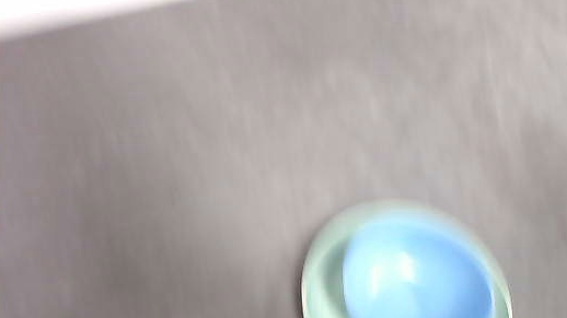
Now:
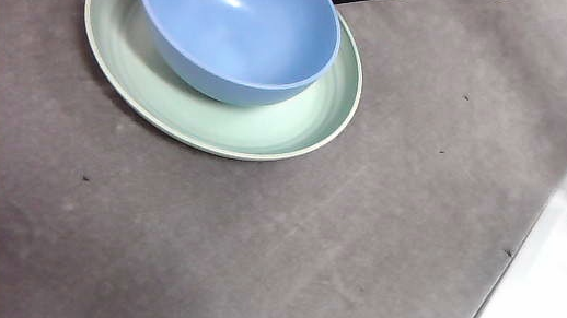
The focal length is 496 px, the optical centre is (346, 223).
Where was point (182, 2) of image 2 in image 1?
[368, 264]
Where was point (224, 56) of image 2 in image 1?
[395, 306]
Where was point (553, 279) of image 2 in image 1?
out of view
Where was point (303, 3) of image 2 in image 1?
[463, 266]
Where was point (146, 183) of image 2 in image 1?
out of view
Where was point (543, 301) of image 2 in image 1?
out of view
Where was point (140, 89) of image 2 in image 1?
out of view
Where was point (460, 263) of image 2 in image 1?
out of view
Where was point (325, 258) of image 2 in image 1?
out of view
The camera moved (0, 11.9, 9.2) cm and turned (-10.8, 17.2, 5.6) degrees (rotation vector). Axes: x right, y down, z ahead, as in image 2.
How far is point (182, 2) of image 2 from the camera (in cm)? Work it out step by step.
Match in image 1: (368, 264)
Lens distortion: small
Without the rotation = (368, 264) rotated by (10.8, -17.2, -5.6) degrees = (215, 175)
Shift in y = 175 - 2 = 173 px
Pixels from centre = 175 - 223 = -48 px
Depth = (focal length * move down - pixels from centre * move ahead) / shift = (496 * 11.9 - (-48) * 9.2) / 173 = (5902.4 - (-441.6)) / 173 = 6344 / 173 = 36.7 cm
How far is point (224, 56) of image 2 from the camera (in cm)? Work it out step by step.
Match in image 1: (395, 306)
Lens distortion: small
Without the rotation = (395, 306) rotated by (10.8, -17.2, -5.6) degrees = (248, 214)
Shift in y = 214 - 56 = 158 px
Pixels from centre = 214 - 223 = -9 px
Depth = (focal length * move down - pixels from centre * move ahead) / shift = (496 * 11.9 - (-9) * 9.2) / 158 = (5902.4 - (-82.8)) / 158 = 5985.2 / 158 = 37.9 cm
